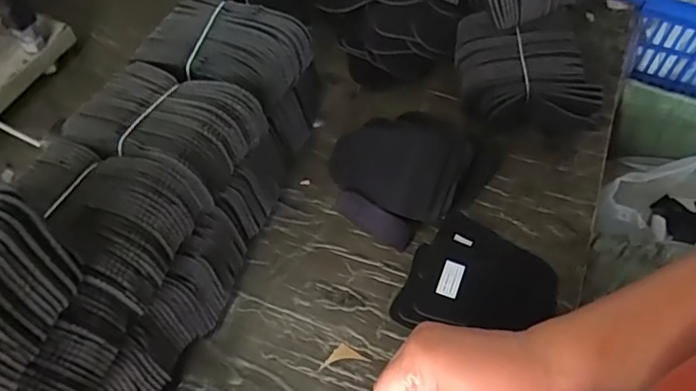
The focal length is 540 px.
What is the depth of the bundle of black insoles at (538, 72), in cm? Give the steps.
Edge pixels: (455, 72), (595, 72)
True size ≈ 17.9 cm
Apparent size = 595 − 455 = 140 px
Depth = focal length × true size ÷ apparent size = 540 × 17.9 ÷ 140 = 69.0 cm
